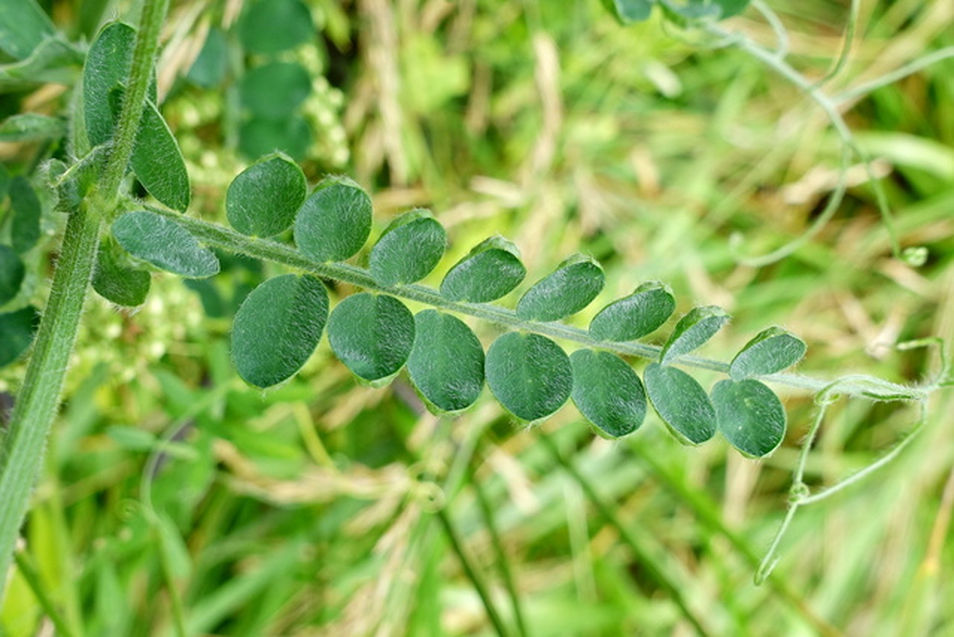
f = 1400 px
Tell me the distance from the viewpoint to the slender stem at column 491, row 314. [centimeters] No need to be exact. It's 16 cm away.
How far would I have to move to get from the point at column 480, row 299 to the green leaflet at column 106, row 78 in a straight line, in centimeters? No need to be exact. That's roughly 5 cm.
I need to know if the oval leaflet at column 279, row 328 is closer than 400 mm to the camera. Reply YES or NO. YES.
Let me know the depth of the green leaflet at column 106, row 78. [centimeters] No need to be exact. 16 cm.
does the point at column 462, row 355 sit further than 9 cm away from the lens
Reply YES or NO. YES.
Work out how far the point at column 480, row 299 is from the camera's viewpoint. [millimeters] Approximately 165 mm.
